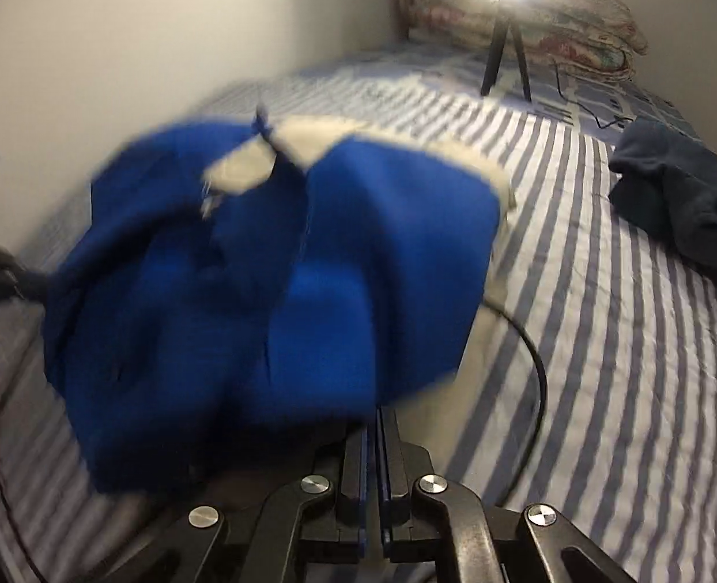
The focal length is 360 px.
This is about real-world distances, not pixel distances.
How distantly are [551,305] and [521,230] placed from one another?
0.082m

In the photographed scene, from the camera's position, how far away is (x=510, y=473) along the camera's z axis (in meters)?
0.156

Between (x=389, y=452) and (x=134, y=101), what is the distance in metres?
0.630

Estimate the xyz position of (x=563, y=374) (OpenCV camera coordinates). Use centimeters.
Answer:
(12.7, 4.9, 18.9)

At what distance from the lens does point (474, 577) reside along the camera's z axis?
1.73 inches

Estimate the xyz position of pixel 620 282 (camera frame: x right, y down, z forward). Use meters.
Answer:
(0.215, -0.012, 0.235)

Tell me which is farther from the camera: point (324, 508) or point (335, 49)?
point (335, 49)

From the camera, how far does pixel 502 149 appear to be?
1.263 ft

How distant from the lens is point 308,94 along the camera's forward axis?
54.0 centimetres

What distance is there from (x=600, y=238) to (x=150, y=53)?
0.681 meters

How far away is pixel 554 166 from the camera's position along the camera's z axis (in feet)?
1.167

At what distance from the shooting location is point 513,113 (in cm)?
47.6

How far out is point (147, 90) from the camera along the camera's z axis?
450 mm

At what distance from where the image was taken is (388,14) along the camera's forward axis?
0.893 m

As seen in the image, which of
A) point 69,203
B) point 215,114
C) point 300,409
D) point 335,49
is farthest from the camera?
point 335,49

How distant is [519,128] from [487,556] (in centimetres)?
52.4

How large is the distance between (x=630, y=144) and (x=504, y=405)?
0.352 meters

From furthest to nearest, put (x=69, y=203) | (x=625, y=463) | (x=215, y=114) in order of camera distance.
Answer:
(x=215, y=114)
(x=69, y=203)
(x=625, y=463)

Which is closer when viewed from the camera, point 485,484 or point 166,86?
point 485,484

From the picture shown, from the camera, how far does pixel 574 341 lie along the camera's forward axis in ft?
0.666

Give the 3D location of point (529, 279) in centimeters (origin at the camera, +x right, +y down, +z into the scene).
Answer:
(12.5, -1.1, 23.8)

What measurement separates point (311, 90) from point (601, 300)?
555 mm

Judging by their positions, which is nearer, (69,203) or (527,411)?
(527,411)
